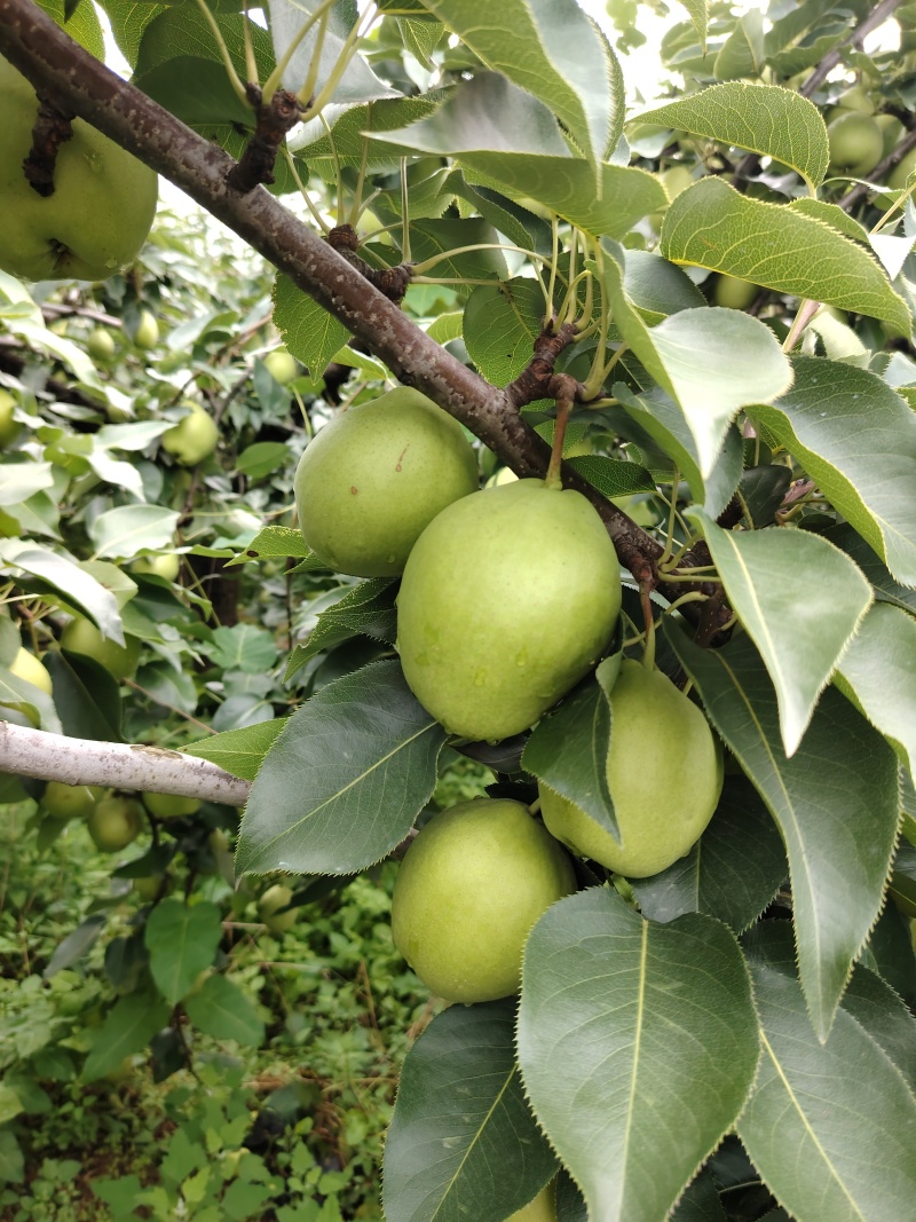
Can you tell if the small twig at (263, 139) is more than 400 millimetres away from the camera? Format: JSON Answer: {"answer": false}
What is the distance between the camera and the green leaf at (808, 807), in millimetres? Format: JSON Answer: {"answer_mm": 301}
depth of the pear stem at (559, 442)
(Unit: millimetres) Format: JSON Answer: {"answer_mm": 332}
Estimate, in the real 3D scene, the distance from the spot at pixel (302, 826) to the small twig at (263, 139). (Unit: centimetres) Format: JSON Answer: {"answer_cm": 19.8}
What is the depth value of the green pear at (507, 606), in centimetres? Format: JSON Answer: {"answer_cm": 30.7}
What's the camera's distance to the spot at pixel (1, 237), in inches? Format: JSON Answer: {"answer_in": 13.8}
